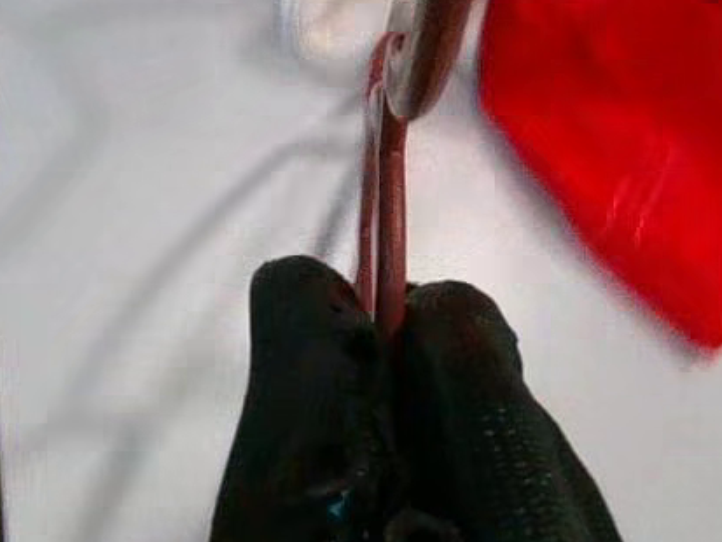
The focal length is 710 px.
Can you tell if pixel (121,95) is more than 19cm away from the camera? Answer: yes
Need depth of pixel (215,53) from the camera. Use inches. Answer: 10
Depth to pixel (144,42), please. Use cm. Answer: 25
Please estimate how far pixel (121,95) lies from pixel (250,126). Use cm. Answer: 5
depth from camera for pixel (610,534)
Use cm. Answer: 6
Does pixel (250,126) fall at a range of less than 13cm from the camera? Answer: no
